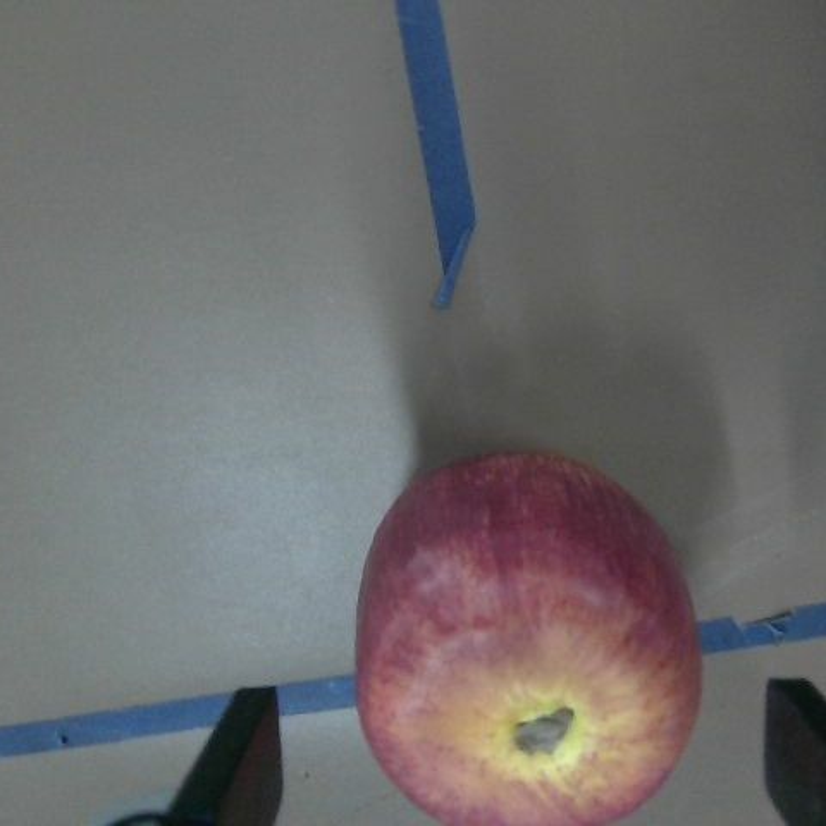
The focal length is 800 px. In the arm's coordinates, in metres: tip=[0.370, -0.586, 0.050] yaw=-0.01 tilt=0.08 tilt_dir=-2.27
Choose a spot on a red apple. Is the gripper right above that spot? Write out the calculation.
Red apple: pixel (529, 641)
Spot straight below the gripper: (516, 701)
Error right in the image ~ 0.002 m
Error up in the image ~ 0.018 m
Image right, in the arm's axes = (cos(yaw), sin(yaw)) = (cos(-0.01), sin(-0.01)) = (1.000, -0.010)
Image up, in the arm's axes = (-sin(yaw), cos(yaw)) = (0.010, 1.000)
Move = error right * image right + error up * image up = 0.002 * (1.000, -0.010) + 0.018 * (0.010, 1.000) = (0.002, 0.018) m
Goal = tip + move = (0.370, -0.586) + (0.002, 0.018) = (0.372, -0.568) m
Length of the move = sqrt(0.002**2 + 0.018**2) = 0.018 m
Lined up (within 0.02 m)? 0.018 < 0.02, so yes
